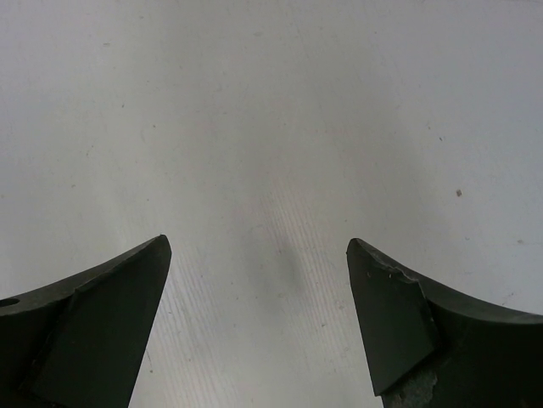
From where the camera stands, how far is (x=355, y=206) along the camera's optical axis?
1.034 feet

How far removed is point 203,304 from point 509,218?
0.30m

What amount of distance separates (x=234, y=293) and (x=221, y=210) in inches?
3.05

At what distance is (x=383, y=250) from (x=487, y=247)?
10.0 centimetres

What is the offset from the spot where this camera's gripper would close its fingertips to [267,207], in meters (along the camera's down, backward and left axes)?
(-0.018, -0.164, -0.002)

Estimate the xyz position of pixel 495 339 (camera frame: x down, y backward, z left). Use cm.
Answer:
(2.1, -5.2, -3.6)

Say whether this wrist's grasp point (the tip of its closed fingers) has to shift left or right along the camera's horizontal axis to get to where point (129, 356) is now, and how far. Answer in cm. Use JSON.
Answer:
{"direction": "left", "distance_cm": 4.1}

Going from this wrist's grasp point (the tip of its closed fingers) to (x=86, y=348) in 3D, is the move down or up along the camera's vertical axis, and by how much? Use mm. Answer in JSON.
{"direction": "down", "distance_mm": 19}

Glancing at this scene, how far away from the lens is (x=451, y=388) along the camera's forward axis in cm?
6.8

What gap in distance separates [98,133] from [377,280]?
30.6cm

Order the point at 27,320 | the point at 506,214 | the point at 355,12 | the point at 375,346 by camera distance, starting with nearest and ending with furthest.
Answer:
the point at 27,320 → the point at 375,346 → the point at 506,214 → the point at 355,12

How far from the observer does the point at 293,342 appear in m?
0.30

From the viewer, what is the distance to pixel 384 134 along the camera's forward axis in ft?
1.06

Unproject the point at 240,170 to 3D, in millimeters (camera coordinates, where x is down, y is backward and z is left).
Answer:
(-37, -317, 30)

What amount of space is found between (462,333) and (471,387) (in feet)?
0.04

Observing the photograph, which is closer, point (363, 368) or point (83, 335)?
point (83, 335)

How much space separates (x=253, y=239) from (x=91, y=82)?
222mm

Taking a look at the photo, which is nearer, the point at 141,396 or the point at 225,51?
the point at 141,396

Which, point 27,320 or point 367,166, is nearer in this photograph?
point 27,320

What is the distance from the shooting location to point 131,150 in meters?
0.32

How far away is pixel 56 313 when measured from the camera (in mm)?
72

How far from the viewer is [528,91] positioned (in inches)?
13.11

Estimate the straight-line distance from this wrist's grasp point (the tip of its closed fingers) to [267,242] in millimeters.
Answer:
160

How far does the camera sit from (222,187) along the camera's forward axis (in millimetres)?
315

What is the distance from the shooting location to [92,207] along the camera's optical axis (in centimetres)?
30.9

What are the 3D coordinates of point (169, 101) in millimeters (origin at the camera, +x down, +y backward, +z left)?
(-105, -323, 100)

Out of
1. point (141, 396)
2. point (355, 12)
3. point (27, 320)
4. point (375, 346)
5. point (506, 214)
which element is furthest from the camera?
point (355, 12)
